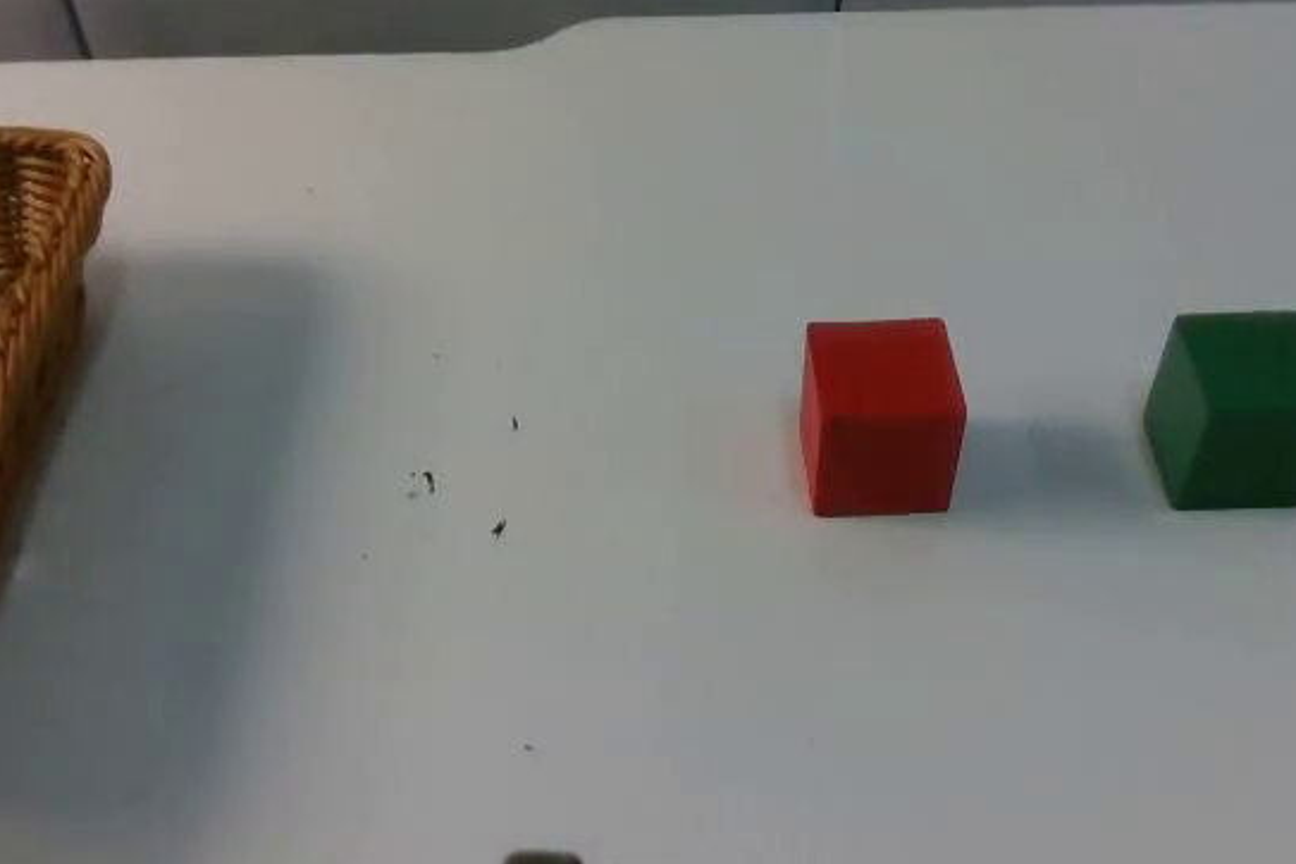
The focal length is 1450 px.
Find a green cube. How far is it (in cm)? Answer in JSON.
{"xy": [1247, 406], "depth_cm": 48.3}
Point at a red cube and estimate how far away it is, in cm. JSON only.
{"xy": [881, 416], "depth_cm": 48.9}
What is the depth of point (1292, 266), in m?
0.609
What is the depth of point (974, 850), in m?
0.435
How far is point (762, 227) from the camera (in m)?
0.638
